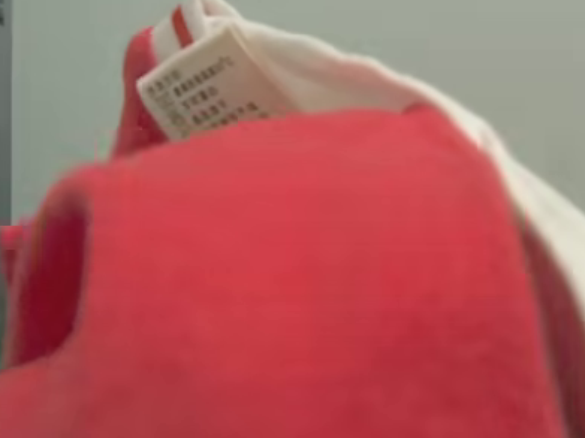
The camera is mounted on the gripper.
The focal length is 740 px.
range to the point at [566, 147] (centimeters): 57.5
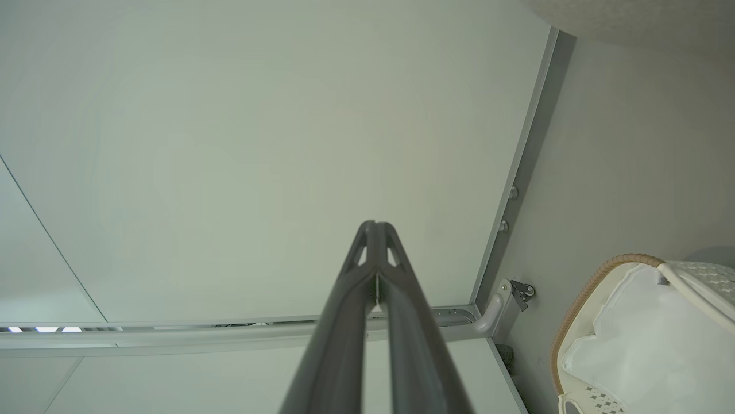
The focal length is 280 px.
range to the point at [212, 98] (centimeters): 55.0
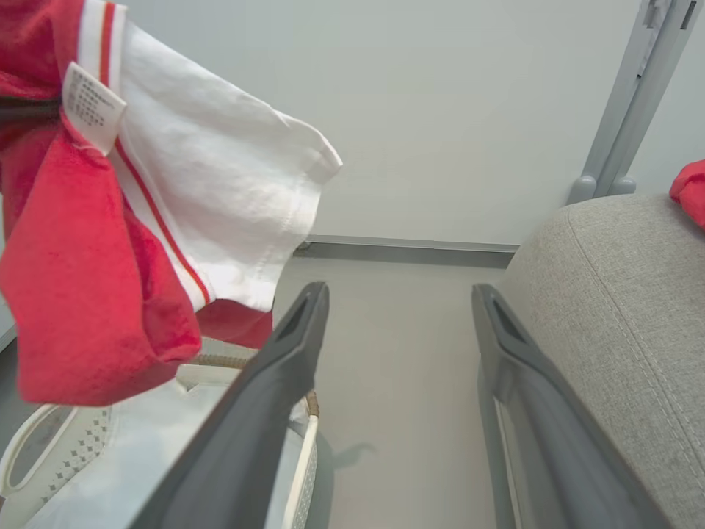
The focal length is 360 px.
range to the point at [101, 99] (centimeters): 15.1
